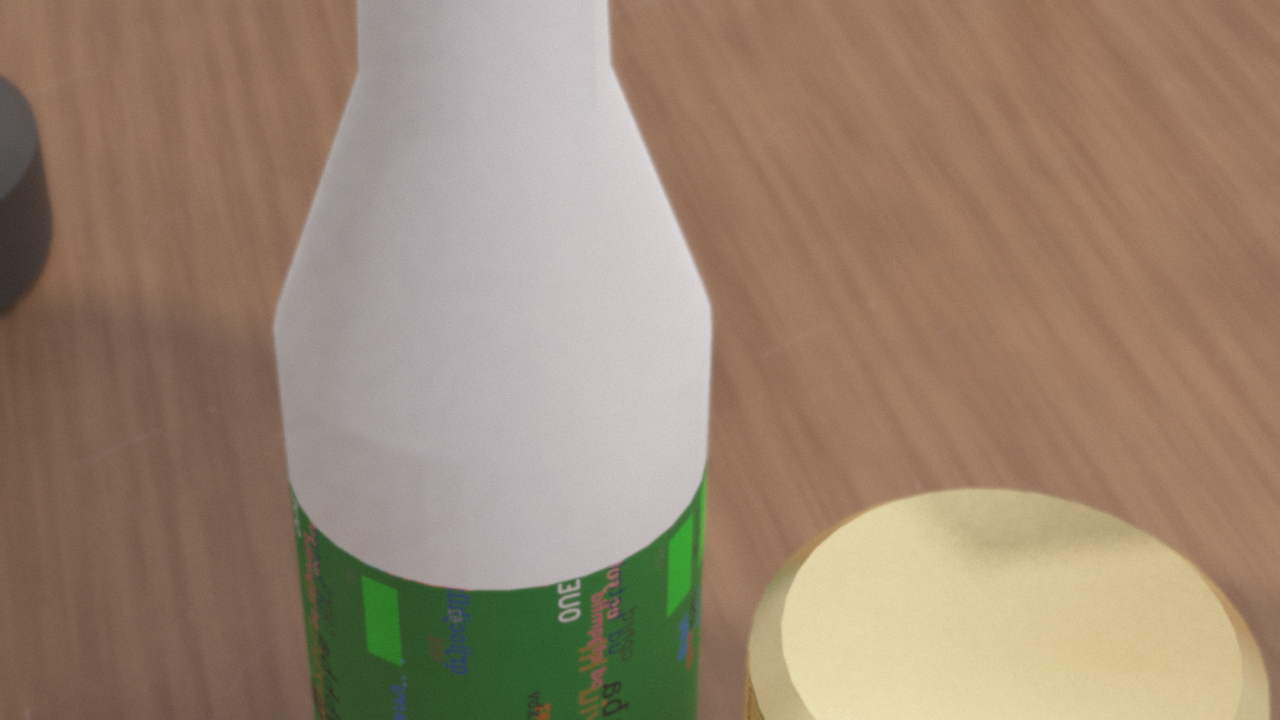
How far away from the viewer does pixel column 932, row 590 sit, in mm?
307
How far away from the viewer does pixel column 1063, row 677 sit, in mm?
295
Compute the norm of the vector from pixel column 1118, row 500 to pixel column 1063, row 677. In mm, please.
215
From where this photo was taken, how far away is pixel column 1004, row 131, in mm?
617
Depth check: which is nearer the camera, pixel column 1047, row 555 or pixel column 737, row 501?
pixel column 1047, row 555
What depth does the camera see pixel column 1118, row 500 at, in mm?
504
